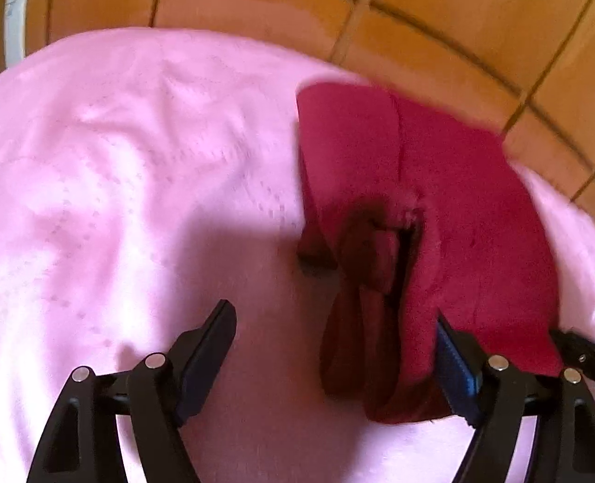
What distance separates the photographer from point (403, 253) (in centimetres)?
9.4

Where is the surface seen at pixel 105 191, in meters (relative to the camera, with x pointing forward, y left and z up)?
(0.152, 0.124, 0.030)

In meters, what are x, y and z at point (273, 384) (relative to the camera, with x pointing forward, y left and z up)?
(0.123, 0.012, -0.067)

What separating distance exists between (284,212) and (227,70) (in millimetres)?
231

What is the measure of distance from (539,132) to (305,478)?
2.487 feet

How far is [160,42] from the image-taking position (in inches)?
11.89

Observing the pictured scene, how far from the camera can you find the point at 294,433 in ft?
0.37

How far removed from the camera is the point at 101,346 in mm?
105

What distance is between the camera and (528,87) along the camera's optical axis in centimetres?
39.0

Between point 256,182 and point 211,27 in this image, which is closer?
point 256,182

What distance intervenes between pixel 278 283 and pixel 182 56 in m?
0.32

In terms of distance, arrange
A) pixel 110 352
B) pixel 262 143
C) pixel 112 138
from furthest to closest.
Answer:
pixel 262 143
pixel 112 138
pixel 110 352

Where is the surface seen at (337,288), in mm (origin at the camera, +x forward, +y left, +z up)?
(167, -23, -28)

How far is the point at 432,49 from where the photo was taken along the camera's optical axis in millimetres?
406

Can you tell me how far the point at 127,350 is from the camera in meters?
0.11

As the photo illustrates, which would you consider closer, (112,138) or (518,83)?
(112,138)

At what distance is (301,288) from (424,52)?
1.690 ft

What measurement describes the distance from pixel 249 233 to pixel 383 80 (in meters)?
0.48

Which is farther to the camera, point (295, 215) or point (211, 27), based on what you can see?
point (211, 27)

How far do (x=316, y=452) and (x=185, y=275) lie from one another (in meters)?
0.11

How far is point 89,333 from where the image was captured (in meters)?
0.11

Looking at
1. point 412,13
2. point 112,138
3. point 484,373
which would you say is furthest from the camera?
point 412,13

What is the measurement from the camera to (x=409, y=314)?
0.298 ft
